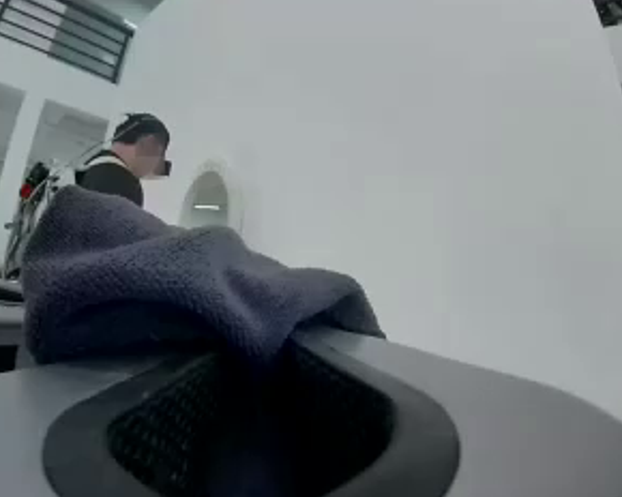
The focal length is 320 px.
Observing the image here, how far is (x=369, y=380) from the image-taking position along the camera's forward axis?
3.12 inches

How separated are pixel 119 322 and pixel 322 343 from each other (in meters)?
0.060

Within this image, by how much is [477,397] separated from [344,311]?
0.189 ft

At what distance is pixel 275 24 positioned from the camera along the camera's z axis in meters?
1.489

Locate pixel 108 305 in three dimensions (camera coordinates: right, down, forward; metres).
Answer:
(-0.056, 0.018, 0.082)

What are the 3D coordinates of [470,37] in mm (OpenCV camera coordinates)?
(573, -680, 909)

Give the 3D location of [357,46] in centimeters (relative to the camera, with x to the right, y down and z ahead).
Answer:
(21.6, -82.8, 117.7)

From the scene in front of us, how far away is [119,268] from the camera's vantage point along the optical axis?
3.22 inches

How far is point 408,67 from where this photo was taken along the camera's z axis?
104.4 cm

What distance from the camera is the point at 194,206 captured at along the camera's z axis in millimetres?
1740

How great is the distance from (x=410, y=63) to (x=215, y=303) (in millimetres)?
1232

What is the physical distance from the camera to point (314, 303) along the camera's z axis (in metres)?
0.107

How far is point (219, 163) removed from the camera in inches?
61.60

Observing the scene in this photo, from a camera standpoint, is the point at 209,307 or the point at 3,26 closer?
the point at 209,307

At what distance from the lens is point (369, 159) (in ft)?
3.697

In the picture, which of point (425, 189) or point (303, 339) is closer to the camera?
point (303, 339)

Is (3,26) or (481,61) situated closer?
(481,61)

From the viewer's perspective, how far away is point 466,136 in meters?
0.930

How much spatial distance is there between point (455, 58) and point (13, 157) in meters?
3.669

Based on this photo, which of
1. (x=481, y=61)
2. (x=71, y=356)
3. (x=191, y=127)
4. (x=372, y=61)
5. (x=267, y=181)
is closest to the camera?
(x=71, y=356)

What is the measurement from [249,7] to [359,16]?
92.3 cm

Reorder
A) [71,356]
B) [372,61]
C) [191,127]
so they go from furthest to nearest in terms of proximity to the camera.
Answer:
[191,127]
[372,61]
[71,356]

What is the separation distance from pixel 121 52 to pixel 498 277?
14.237 ft
